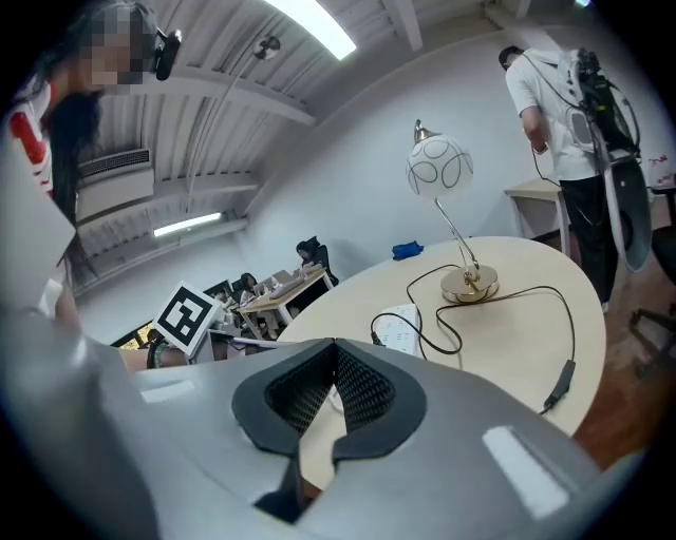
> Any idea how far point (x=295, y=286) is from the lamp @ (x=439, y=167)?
Roughly 139 centimeters.
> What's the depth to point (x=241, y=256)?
Roughly 323 centimeters.
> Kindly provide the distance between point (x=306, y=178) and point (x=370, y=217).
Roughly 106 centimeters.
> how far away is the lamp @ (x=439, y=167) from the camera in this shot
Roughly 19 centimeters.
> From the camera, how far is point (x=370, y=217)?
Roughly 186 centimeters.
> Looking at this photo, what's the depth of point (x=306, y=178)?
Roughly 204 centimeters.
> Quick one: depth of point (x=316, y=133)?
Roughly 173 centimeters.
